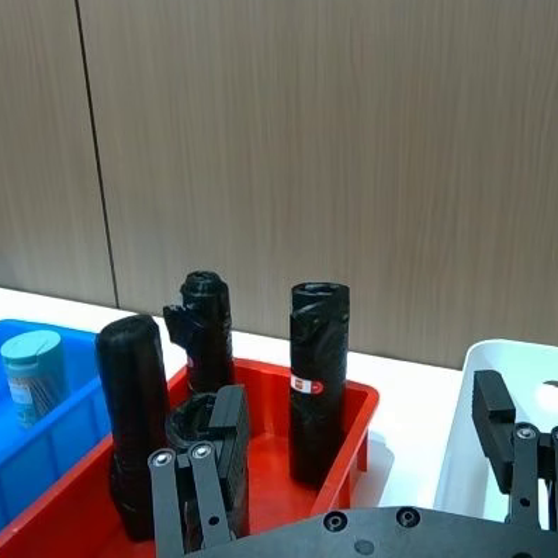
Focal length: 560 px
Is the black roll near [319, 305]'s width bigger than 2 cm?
Yes.

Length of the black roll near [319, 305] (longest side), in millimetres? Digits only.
163

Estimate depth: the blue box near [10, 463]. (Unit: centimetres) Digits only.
38.5

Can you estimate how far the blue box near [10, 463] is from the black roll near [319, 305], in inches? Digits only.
9.6

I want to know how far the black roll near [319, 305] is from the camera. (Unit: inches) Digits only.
16.3

